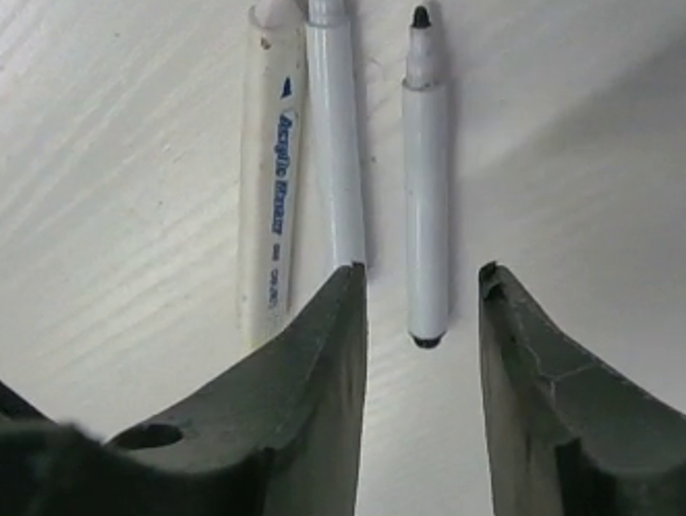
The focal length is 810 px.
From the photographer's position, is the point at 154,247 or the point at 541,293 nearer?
the point at 541,293

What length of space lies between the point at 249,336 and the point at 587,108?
10.4 cm

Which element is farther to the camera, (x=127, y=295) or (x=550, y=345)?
(x=127, y=295)

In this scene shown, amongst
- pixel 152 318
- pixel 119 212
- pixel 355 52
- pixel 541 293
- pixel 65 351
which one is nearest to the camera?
pixel 355 52

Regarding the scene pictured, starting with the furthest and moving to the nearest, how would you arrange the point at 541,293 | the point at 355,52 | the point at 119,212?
the point at 119,212, the point at 541,293, the point at 355,52

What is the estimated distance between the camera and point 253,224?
0.19 m

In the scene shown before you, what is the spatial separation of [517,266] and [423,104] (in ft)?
0.16

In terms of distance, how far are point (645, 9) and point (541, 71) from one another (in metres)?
0.02

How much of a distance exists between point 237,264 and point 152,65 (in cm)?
5.2

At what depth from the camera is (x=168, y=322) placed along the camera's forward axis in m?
0.23

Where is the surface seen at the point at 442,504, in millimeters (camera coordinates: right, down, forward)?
(31, 75, 252)

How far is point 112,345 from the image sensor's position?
0.25 meters

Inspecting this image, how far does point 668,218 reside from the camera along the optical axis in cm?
16.8

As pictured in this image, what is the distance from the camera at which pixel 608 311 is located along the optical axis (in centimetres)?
18.8

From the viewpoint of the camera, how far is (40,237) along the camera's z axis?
0.749 feet

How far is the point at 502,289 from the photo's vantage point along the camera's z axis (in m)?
0.13

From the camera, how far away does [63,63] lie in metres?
0.19

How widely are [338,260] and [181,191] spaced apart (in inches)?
1.70

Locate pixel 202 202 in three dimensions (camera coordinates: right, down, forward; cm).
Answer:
(-3.4, -1.4, 20.4)

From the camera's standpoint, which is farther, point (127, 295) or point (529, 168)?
point (127, 295)

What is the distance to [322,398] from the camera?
0.297 ft

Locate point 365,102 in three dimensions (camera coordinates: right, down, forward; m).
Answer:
(0.005, -0.033, 0.172)
